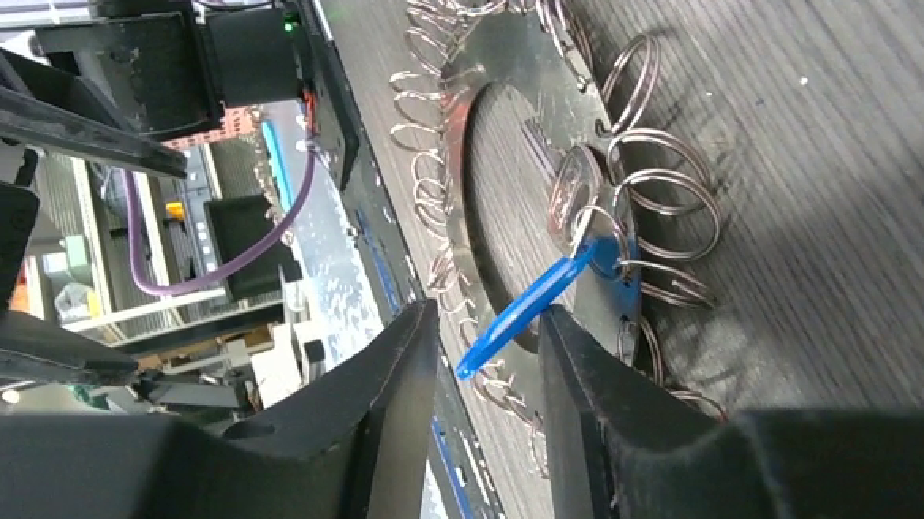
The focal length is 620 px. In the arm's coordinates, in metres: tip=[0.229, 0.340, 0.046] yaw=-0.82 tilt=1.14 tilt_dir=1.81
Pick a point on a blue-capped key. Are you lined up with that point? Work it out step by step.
Blue-capped key: at (541, 295)
Going straight down, the gripper lands at: (511, 307)
Offset right in the image ≈ 0.004 m
Offset up in the image ≈ 0.004 m
Image right, in the arm's axes = (cos(yaw), sin(yaw)) = (cos(-0.82), sin(-0.82)) = (0.682, -0.731)
Image up, in the arm's axes = (-sin(yaw), cos(yaw)) = (0.731, 0.682)
Move = offset right × image right + offset up × image up = 0.004 × (0.682, -0.731) + 0.004 × (0.731, 0.682) = (0.006, 0.000) m
Target = tip + move = (0.229, 0.340) + (0.006, 0.000) = (0.235, 0.340) m
Length of the move = √(0.006² + 0.000²) = 0.006 m
Lined up (within 0.02 m)? 0.006 < 0.02, so yes
